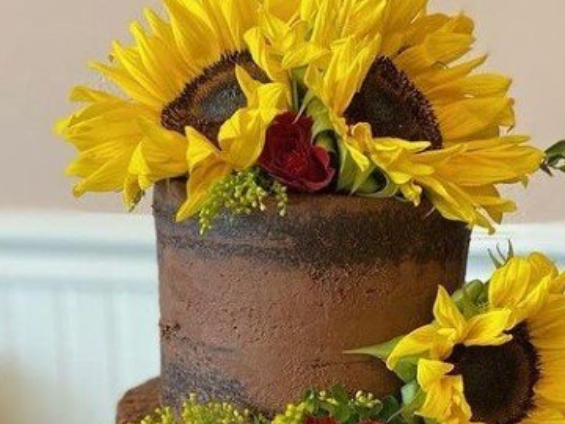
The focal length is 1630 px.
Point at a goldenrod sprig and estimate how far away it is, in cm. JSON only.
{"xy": [242, 195], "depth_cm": 76.5}
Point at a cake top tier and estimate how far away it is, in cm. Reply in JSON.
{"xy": [295, 294], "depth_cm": 78.9}
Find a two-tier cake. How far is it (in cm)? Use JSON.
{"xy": [309, 377], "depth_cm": 80.5}
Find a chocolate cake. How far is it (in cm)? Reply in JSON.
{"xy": [281, 350], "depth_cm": 80.1}
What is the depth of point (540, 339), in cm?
80.6
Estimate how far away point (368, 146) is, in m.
0.753
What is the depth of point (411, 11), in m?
0.786
